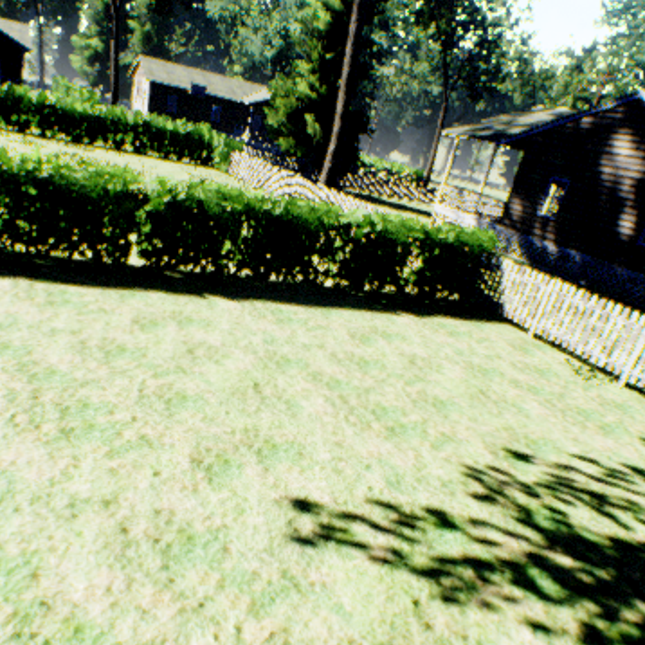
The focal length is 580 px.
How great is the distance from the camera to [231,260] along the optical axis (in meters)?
13.0

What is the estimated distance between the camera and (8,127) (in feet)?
103

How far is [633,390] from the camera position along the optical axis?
11.9 metres

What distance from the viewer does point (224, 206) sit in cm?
1234

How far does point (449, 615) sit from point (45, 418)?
4.36m

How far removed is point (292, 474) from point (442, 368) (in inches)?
203

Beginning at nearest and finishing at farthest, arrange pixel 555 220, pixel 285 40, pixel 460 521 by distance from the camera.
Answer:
pixel 460 521
pixel 555 220
pixel 285 40

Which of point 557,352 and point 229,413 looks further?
point 557,352

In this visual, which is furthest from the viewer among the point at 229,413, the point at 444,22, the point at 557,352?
the point at 444,22

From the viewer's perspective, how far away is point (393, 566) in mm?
4904

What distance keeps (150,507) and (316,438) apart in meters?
2.46

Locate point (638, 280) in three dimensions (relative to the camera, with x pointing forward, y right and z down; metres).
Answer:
(22.35, 11.23, -1.31)

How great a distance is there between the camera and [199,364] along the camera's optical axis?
26.4ft

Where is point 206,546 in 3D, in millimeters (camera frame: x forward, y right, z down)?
(4525, -973, 1876)

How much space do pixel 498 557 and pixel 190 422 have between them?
353 centimetres

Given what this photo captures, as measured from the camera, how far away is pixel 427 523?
5683 millimetres

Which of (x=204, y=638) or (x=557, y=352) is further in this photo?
(x=557, y=352)

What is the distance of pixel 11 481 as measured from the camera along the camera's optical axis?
467 centimetres

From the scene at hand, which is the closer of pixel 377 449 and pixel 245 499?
pixel 245 499

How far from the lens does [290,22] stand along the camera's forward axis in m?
81.2

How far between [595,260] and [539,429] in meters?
17.0

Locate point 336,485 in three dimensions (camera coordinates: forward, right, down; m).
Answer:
(5.92, 0.13, 1.73)

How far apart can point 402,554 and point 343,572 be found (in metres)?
0.71
